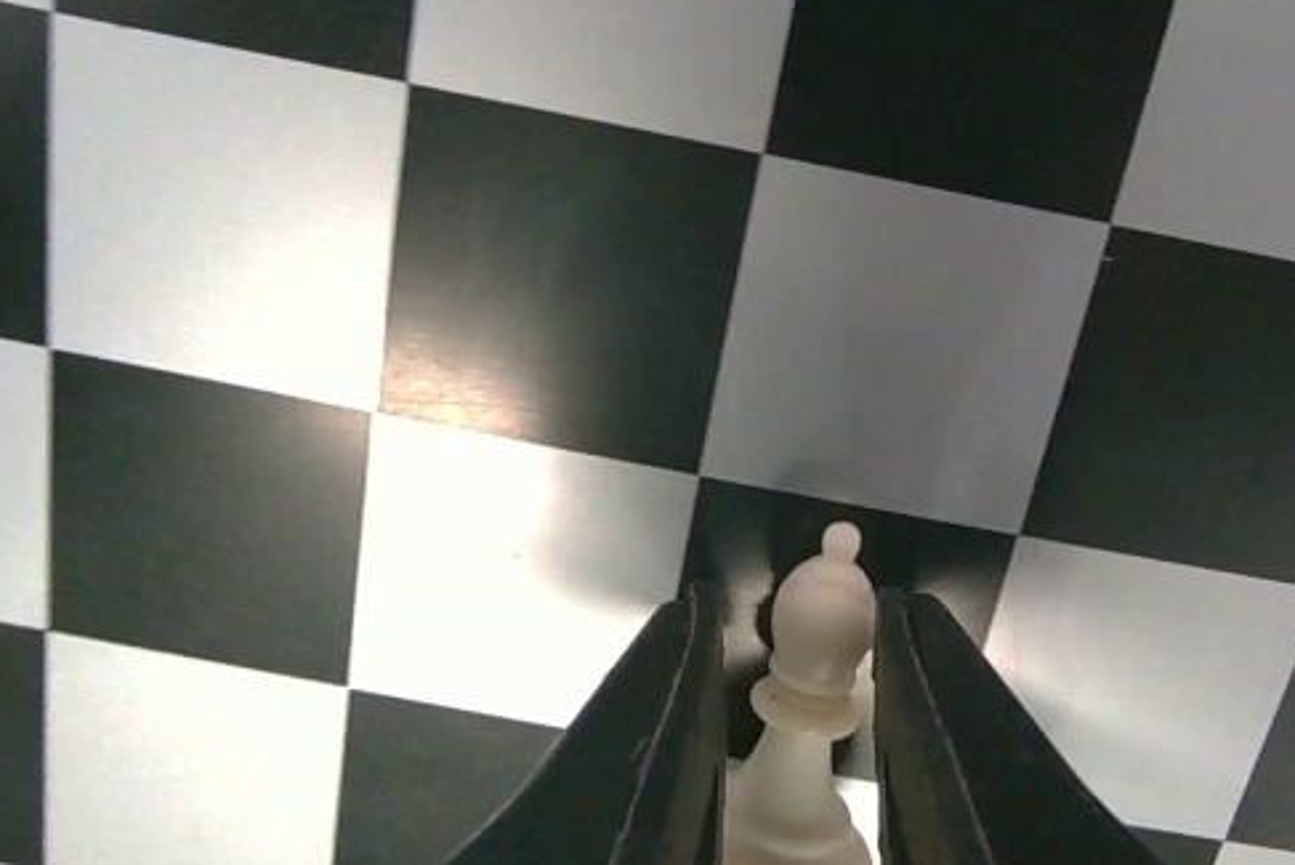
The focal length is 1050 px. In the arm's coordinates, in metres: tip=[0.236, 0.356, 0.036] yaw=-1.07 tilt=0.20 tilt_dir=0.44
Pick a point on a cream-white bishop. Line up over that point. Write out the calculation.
Cream-white bishop: at (815, 685)
Where the gripper would land: (797, 619)
Error right in the picture: about 0.001 m
Error up in the picture: about -0.006 m
Picture right, in the arm's axes = (cos(yaw), sin(yaw)) = (cos(-1.07), sin(-1.07)) = (0.480, -0.877)
Picture up, in the arm's axes = (-sin(yaw), cos(yaw)) = (0.877, 0.480)
Move = error right * picture right + error up * picture up = 0.001 * (0.480, -0.877) + (-0.006) * (0.877, 0.480) = (-0.005, -0.004) m
Goal = tip + move = (0.236, 0.356) + (-0.005, -0.004) = (0.231, 0.352) m
Distance to move = sqrt((-0.005)^2 + (-0.004)^2) = 0.006 m
Lined up already (within 0.02 m)? 0.006 < 0.02, so yes
